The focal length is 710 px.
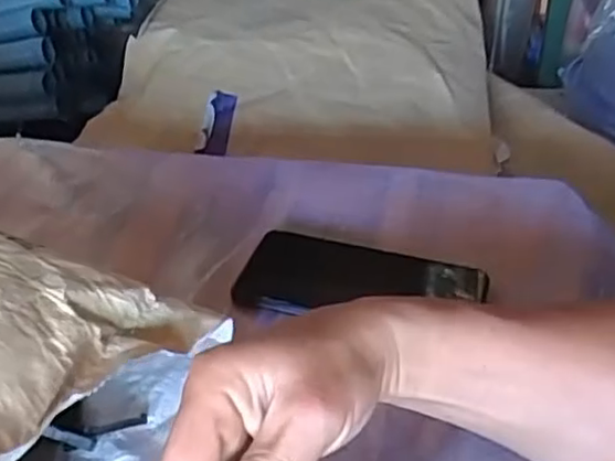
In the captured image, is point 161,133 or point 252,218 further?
point 161,133

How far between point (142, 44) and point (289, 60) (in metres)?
0.194

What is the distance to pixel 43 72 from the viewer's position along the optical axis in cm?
81.3

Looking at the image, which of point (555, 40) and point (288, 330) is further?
point (555, 40)

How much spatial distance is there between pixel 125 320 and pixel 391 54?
0.670 m

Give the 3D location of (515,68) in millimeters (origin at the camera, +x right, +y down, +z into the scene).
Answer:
(362, -282, 1249)

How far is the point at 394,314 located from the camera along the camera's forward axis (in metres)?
0.327

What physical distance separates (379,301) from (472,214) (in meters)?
0.235

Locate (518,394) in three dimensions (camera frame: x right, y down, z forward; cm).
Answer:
(10.0, 7.8, 34.1)

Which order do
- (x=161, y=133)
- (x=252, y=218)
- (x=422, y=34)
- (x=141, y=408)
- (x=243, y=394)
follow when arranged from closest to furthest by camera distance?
(x=243, y=394)
(x=141, y=408)
(x=252, y=218)
(x=161, y=133)
(x=422, y=34)

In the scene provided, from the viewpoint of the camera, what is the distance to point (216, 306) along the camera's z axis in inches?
18.93

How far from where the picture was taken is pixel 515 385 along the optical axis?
341 mm

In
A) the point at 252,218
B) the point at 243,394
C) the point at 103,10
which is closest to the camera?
the point at 243,394

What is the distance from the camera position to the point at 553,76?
1.189 m

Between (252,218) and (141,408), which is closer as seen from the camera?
(141,408)

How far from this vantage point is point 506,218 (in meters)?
0.544

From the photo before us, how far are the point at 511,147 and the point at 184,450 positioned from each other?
0.785 meters

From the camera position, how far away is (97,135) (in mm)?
818

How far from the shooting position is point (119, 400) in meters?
0.414

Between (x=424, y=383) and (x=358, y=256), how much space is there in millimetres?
181

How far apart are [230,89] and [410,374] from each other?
0.605 m

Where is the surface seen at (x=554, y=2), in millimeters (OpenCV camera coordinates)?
(383, -354, 1113)

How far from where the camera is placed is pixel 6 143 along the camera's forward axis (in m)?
0.640
